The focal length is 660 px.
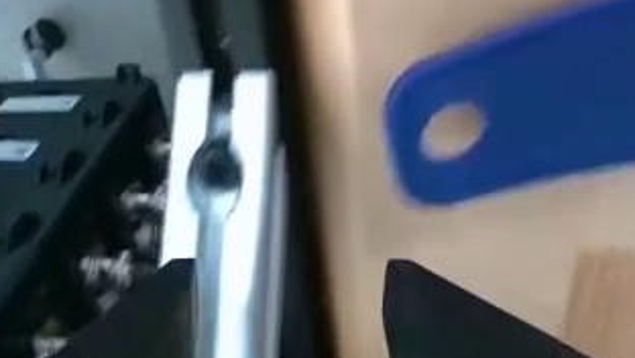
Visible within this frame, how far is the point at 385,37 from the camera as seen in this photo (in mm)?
121

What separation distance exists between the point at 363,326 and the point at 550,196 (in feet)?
0.187

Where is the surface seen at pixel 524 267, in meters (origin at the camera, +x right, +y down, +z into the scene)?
(0.043, 0.019, 0.147)

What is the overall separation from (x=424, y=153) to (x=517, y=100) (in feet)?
0.057

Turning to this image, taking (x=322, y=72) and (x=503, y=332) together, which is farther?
(x=322, y=72)

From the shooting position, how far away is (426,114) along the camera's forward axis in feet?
0.368

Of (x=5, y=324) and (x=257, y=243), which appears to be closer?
(x=257, y=243)

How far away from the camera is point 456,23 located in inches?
4.63

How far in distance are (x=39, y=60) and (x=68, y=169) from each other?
2.925 ft

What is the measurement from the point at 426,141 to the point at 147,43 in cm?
97.5

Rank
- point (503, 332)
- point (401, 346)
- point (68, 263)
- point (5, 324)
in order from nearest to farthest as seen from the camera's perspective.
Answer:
point (503, 332) < point (401, 346) < point (5, 324) < point (68, 263)

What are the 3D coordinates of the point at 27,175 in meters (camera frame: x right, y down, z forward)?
(-0.123, -0.001, 0.266)

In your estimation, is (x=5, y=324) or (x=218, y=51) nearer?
(x=218, y=51)

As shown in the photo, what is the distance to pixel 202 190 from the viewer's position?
0.410 ft

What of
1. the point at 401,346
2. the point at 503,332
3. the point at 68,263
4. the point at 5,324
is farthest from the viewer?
the point at 68,263

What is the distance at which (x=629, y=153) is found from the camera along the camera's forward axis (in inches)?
4.71

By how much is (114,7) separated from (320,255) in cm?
94.2

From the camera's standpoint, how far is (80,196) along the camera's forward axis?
0.261 m

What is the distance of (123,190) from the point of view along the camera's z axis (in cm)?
29.1

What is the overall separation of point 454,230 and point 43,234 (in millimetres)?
161

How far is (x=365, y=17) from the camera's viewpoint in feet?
0.391

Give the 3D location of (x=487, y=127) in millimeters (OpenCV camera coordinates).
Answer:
(28, -9, 116)

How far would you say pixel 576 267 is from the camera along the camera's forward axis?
14.4 centimetres
